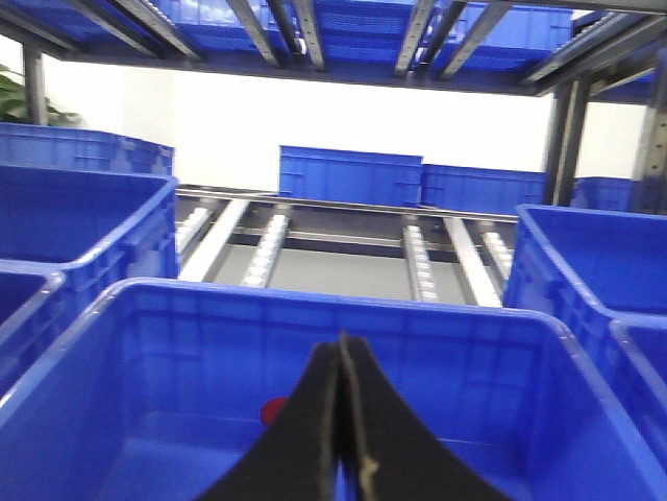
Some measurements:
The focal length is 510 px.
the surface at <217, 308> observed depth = 0.503 meters
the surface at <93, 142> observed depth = 1.530 meters
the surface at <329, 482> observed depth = 0.065 meters
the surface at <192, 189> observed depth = 1.259 meters
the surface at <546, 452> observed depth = 0.467 meters
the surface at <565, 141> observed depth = 1.855 meters
